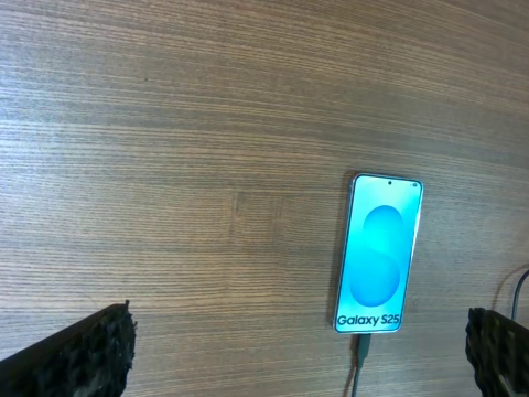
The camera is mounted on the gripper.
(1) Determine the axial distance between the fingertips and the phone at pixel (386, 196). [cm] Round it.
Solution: 22 cm
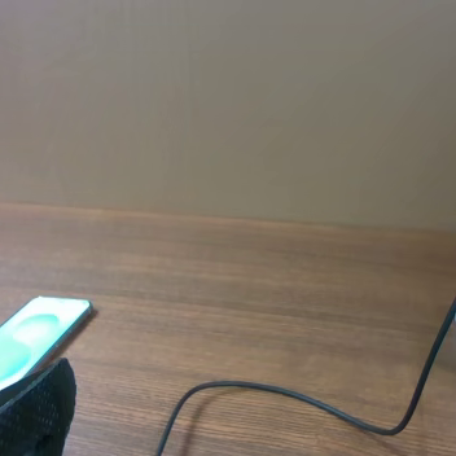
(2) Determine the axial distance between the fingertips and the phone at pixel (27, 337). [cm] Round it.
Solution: 23 cm
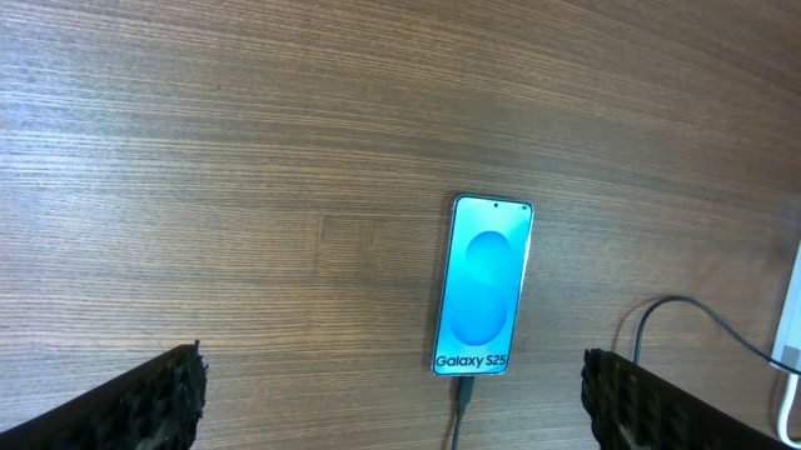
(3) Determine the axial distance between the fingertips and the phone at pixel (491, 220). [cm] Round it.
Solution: 22 cm
